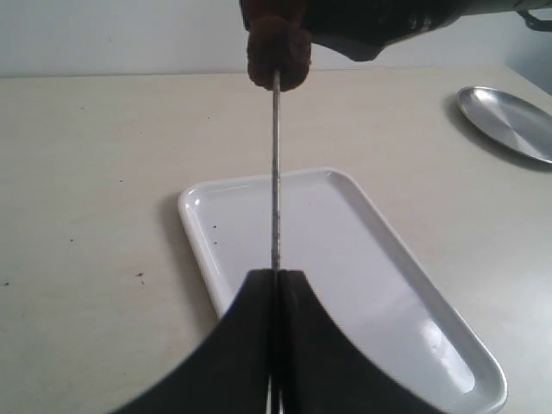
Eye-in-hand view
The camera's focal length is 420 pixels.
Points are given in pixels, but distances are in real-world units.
[INFO] d(the spot at (447, 67), the spot at (241, 347)): 31.5 inches
[INFO] d(the spot at (29, 131), the spot at (279, 285)): 14.8 inches
[INFO] d(the spot at (263, 74), the spot at (216, 309)): 8.5 inches
[INFO] the spot at (263, 74) distance to camera: 5.1 inches
[INFO] shallower of the spot at (348, 191) and the spot at (241, 347): the spot at (241, 347)
